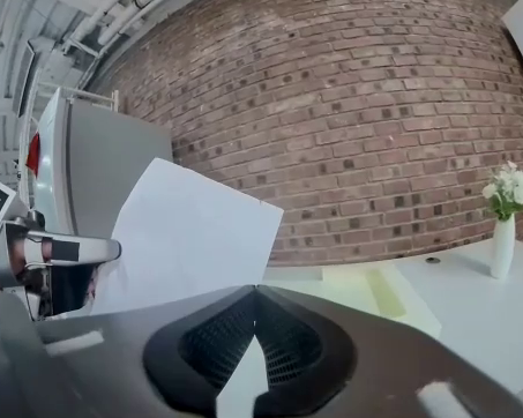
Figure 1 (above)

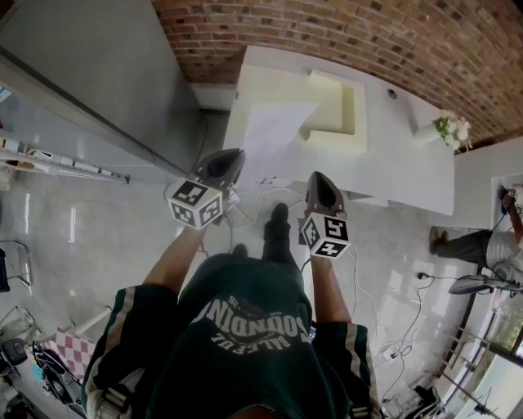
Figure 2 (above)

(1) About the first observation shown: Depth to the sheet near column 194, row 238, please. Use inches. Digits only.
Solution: 8.0
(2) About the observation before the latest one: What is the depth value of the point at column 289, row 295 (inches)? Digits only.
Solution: 3.8
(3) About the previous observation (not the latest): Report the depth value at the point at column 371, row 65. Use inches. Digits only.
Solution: 20.9
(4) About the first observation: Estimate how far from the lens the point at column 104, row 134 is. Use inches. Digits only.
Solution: 17.9
